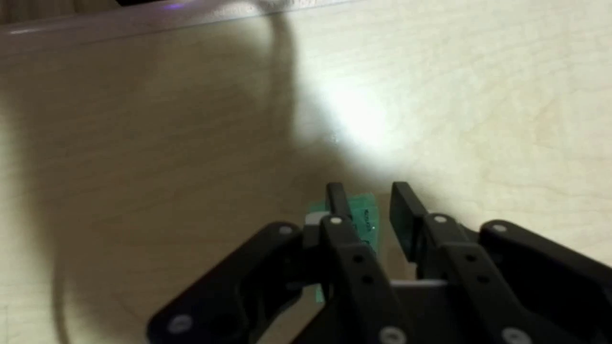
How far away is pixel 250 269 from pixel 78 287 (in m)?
0.144

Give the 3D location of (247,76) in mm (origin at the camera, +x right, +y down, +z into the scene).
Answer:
(-34, -55, 199)

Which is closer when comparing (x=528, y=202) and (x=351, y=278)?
(x=351, y=278)

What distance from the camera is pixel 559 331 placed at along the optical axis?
0.259 feet

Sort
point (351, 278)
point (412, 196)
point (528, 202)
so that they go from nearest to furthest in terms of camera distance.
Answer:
point (351, 278), point (412, 196), point (528, 202)

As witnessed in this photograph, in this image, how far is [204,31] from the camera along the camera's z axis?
0.662 feet

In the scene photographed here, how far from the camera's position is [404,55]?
0.201m

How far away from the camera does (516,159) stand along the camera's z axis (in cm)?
19.5

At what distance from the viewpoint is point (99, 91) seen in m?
0.198

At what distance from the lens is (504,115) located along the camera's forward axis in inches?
7.78

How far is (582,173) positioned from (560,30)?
0.083m

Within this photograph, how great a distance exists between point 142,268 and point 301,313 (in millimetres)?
89

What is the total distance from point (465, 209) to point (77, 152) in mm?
217

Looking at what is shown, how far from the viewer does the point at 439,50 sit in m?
0.201

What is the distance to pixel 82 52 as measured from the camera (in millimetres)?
200

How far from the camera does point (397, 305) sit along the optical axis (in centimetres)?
7.7

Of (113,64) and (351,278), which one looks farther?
(113,64)

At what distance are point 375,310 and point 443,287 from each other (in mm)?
31

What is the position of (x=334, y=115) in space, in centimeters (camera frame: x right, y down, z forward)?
(1.5, -3.2, 19.7)

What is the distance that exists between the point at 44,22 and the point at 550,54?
291 millimetres

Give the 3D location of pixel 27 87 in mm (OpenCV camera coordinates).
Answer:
(-159, -48, 198)

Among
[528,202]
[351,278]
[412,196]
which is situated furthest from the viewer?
[528,202]

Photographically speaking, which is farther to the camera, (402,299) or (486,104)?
(486,104)
